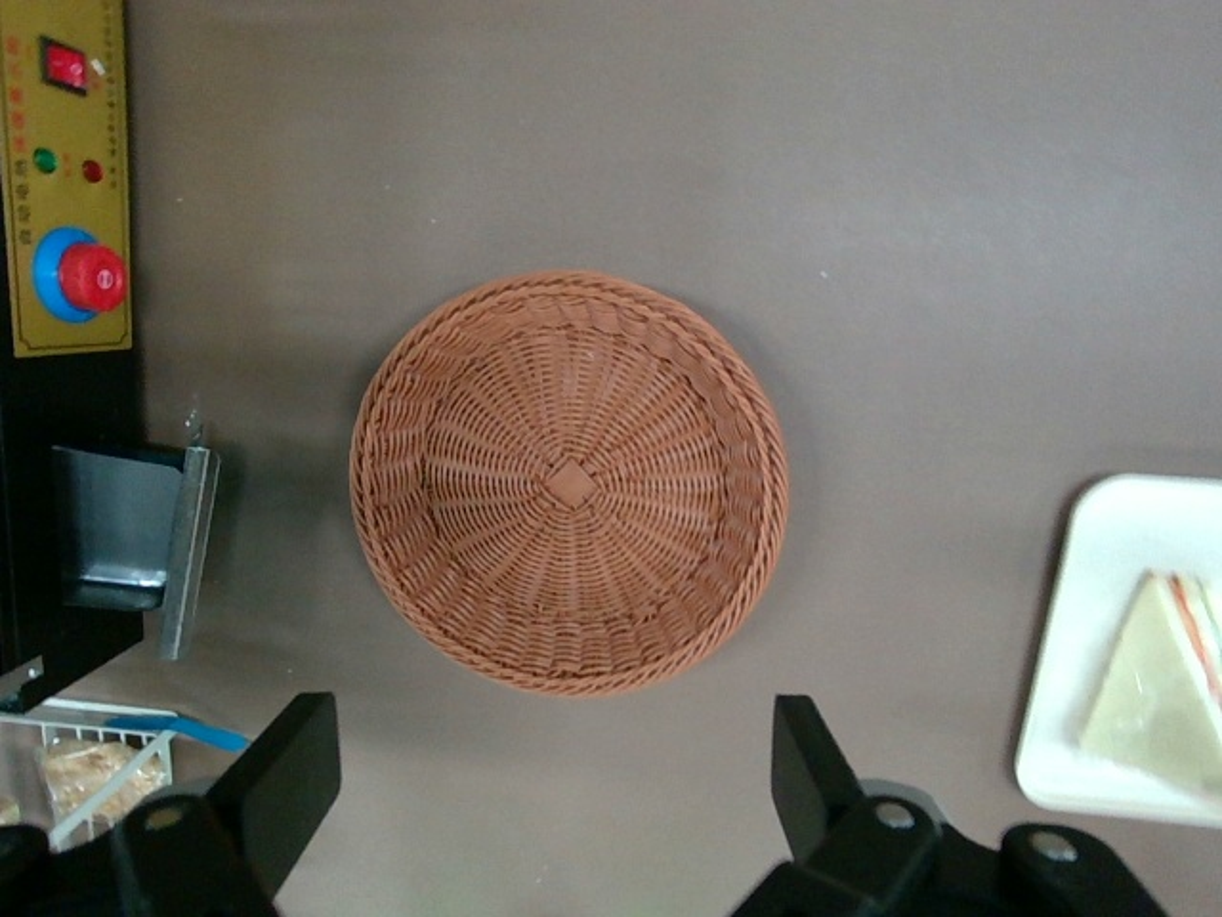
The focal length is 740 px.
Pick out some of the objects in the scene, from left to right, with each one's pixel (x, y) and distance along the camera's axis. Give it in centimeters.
- white wire basket: [54, 721]; 61.3 cm
- packaged bread: [73, 770]; 61.7 cm
- black machine with yellow panel: [100, 530]; 49.5 cm
- blue plastic utensil: [231, 742]; 62.1 cm
- round wicker basket: [571, 482]; 52.6 cm
- white rectangular plate: [1121, 528]; 51.4 cm
- sandwich wedge: [1156, 709]; 54.7 cm

